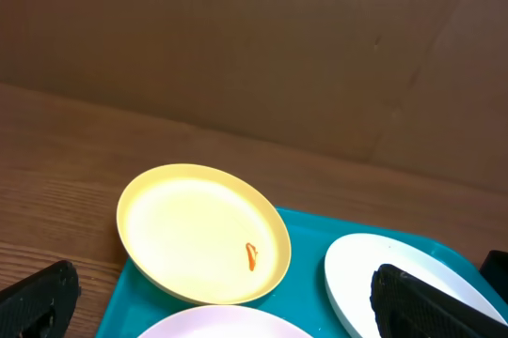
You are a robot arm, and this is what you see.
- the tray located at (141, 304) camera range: 0.258 m
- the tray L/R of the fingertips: Left
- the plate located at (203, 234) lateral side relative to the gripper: Left
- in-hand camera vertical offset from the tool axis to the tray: 0.144 m down
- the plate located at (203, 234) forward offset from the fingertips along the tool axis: 0.199 m
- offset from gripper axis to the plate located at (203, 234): 0.023 m left and 0.139 m down
